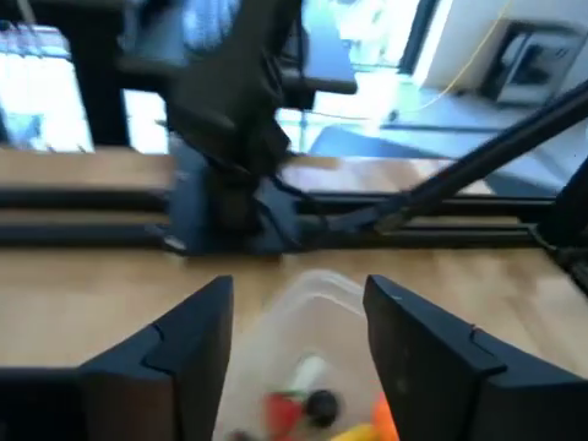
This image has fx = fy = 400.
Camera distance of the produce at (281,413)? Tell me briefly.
Roughly 10 inches from the viewpoint.
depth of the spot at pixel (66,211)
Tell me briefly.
Approximately 15 inches.
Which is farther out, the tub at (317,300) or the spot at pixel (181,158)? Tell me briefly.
The more distant is the spot at pixel (181,158).
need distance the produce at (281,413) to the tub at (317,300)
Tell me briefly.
That's roughly 3 inches.
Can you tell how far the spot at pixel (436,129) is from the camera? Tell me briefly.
That's 94 inches.
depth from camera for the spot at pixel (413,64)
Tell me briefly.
Approximately 115 inches.
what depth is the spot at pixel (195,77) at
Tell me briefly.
Close to 11 inches.
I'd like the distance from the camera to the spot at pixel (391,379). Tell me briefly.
4 inches.
